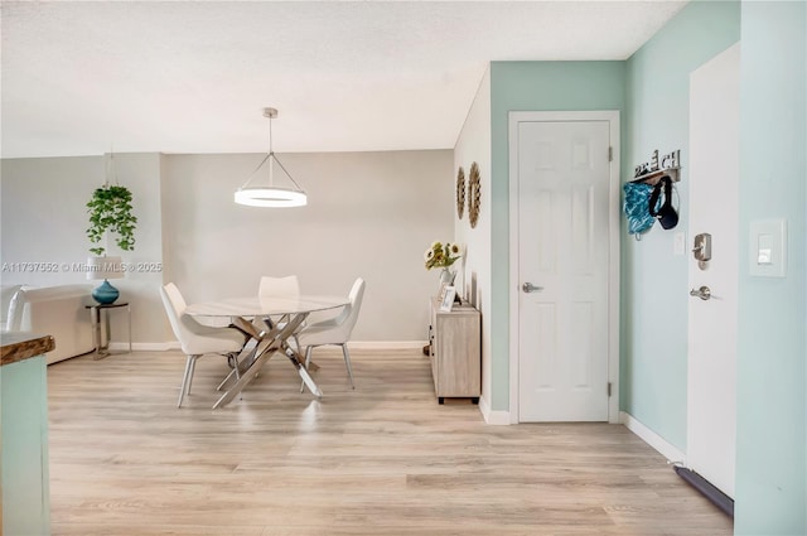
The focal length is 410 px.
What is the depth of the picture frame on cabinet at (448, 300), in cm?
318.4
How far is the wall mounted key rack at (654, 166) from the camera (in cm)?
232.6
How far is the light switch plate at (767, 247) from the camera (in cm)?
82.4
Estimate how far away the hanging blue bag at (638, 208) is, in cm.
243.6
